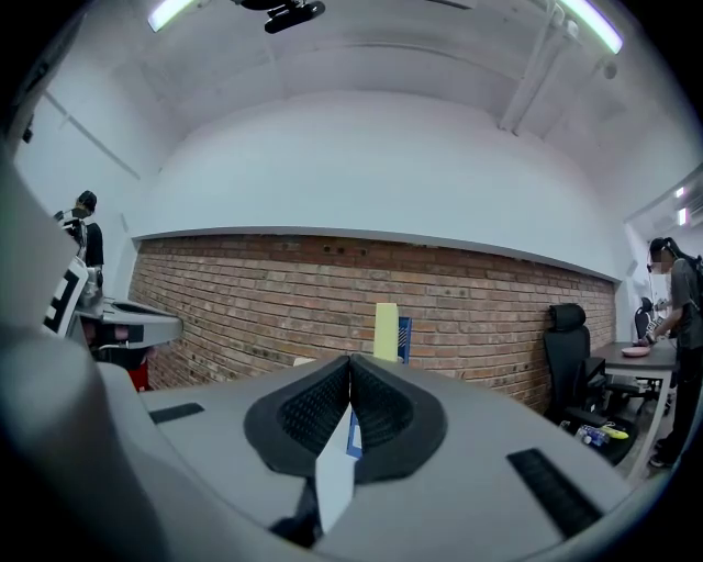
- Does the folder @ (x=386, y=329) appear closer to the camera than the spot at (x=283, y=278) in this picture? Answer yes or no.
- Yes.
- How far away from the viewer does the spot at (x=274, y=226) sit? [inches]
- About 30.2 in.
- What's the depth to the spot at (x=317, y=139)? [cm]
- About 90.2 cm.
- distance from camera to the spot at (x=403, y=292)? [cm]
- About 78.1 cm.
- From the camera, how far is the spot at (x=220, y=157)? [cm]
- About 96.3 cm.
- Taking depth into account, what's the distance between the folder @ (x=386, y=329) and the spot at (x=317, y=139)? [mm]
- About 1215 mm.
